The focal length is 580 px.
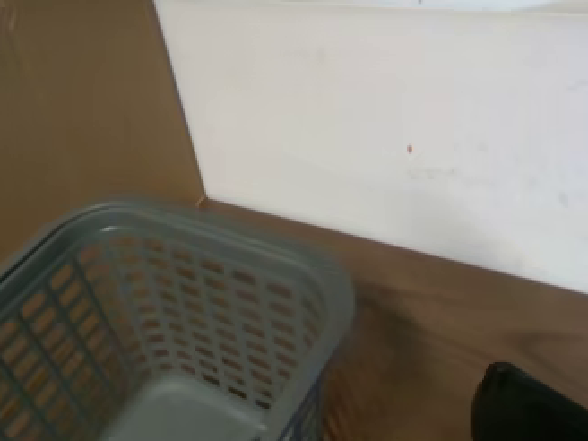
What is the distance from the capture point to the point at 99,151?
73.5 centimetres

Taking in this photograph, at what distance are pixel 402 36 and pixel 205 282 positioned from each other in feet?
1.127

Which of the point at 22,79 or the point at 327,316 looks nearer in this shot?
the point at 327,316

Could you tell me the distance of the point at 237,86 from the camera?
799mm

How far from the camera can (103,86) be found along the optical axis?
715 mm

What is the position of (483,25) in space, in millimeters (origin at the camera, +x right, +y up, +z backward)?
(189, 197, -600)

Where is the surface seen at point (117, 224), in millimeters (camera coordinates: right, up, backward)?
(-172, -4, -550)

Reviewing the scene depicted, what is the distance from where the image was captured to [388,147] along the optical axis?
2.473 feet

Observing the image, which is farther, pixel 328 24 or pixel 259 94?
pixel 259 94

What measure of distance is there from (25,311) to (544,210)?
1.888 feet

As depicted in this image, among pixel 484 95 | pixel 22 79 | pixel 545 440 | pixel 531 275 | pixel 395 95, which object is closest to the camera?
pixel 545 440

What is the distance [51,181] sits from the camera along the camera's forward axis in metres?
0.676

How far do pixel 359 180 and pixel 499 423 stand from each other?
0.725 metres

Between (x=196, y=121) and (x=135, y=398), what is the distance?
0.421 m

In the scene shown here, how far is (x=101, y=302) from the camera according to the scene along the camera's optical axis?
0.586 meters

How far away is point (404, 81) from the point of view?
0.681 metres

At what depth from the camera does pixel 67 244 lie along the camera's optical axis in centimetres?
53.1

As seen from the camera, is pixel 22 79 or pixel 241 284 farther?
pixel 22 79

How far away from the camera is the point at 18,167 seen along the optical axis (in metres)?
0.627

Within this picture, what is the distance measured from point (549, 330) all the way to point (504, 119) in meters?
0.258

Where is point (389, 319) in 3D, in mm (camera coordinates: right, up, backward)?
(118, -124, -762)

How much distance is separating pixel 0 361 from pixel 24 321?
38mm

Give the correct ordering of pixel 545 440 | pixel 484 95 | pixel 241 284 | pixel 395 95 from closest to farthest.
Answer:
pixel 545 440 → pixel 241 284 → pixel 484 95 → pixel 395 95
